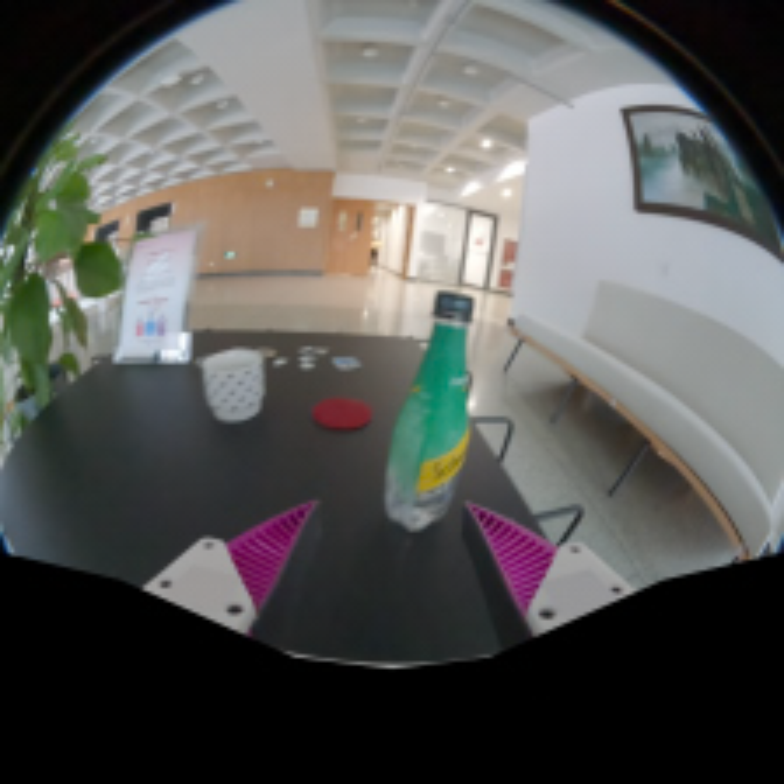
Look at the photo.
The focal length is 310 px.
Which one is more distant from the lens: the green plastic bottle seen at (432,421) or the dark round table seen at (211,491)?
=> The dark round table
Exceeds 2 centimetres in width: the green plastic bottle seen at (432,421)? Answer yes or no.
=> Yes
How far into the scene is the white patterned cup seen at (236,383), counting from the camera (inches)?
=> About 14.7 inches
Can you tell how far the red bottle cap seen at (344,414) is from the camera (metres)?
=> About 0.457 metres
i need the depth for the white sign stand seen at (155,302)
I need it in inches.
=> About 20.7 inches
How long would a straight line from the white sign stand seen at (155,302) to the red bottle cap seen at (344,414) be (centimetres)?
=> About 53.8 centimetres
